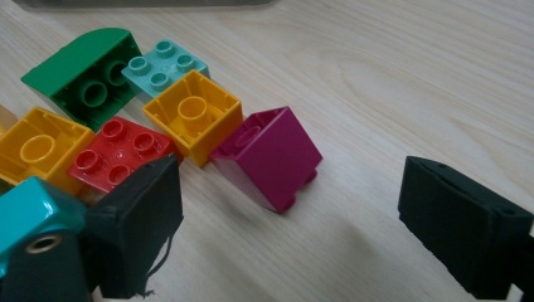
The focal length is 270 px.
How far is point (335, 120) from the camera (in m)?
0.145
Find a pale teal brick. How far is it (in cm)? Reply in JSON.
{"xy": [165, 62], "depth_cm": 14.1}
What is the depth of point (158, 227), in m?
0.074
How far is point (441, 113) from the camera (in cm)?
14.8
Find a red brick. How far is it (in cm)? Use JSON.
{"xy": [116, 154], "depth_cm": 11.3}
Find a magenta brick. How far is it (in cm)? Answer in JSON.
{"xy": [271, 156], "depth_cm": 10.6}
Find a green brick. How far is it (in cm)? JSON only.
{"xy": [85, 69], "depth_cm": 12.2}
